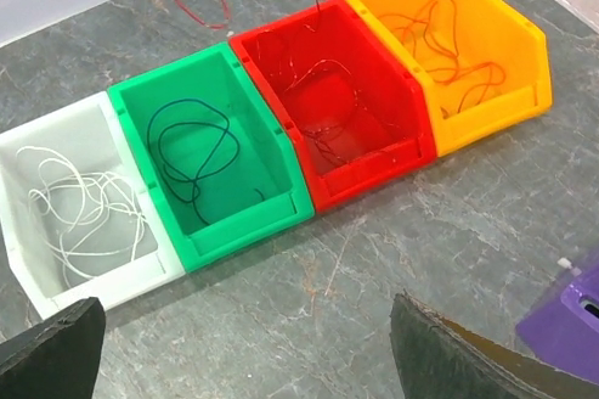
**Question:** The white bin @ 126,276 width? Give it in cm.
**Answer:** 12.0 cm.

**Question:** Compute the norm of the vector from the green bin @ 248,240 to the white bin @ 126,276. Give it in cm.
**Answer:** 10.5 cm.

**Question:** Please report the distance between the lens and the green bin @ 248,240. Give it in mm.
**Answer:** 442 mm.

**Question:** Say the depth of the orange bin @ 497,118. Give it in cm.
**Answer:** 46.6 cm.

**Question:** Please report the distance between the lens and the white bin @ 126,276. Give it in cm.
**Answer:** 43.2 cm.

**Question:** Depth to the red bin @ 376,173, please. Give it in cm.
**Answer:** 45.5 cm.

